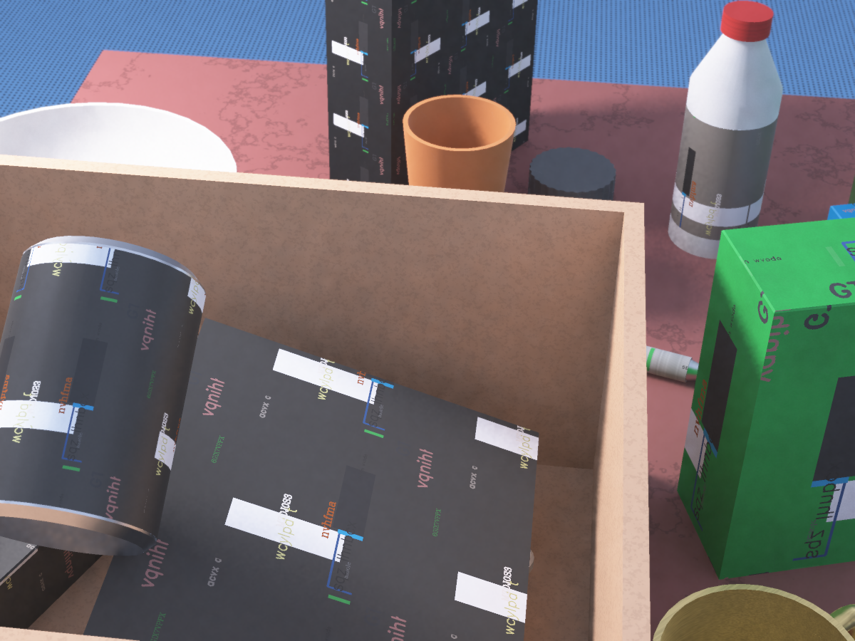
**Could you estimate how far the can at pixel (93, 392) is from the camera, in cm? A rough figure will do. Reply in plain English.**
Relative to the camera, the can at pixel (93, 392) sits at a depth of 53 centimetres.

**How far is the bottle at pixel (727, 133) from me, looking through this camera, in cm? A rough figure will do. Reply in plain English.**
The image puts the bottle at pixel (727, 133) at a depth of 90 centimetres.

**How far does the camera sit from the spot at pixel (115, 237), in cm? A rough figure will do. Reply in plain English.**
Seen from the camera, the spot at pixel (115, 237) lies at a depth of 73 centimetres.

